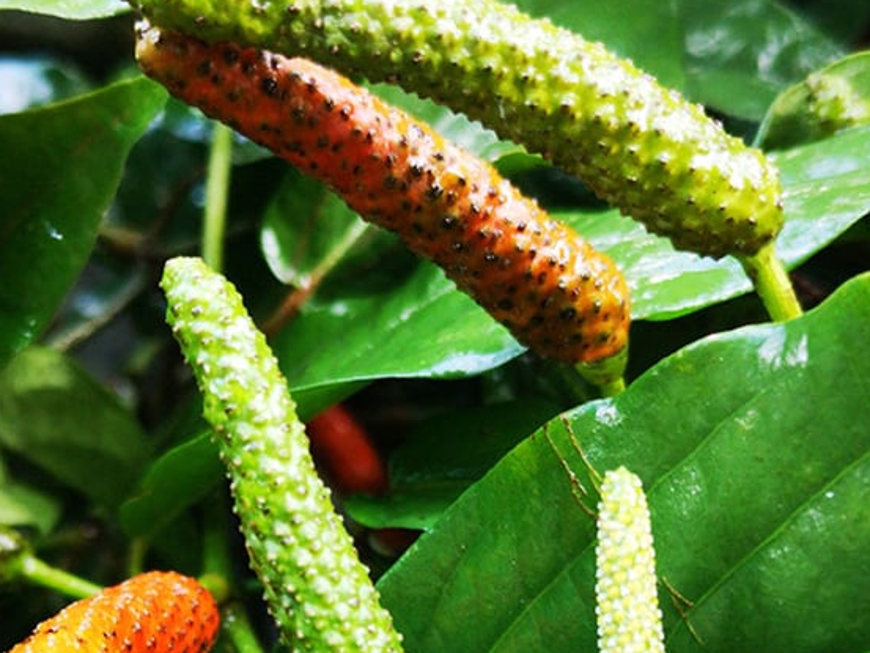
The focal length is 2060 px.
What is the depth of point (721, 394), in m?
0.161
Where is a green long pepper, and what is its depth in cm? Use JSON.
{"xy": [332, 598], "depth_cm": 16.0}
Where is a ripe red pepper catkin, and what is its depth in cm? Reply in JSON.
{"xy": [409, 189], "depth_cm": 16.6}
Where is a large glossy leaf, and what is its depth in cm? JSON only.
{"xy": [645, 261], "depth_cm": 18.4}
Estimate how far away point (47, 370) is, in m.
0.219
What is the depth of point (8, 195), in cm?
19.9
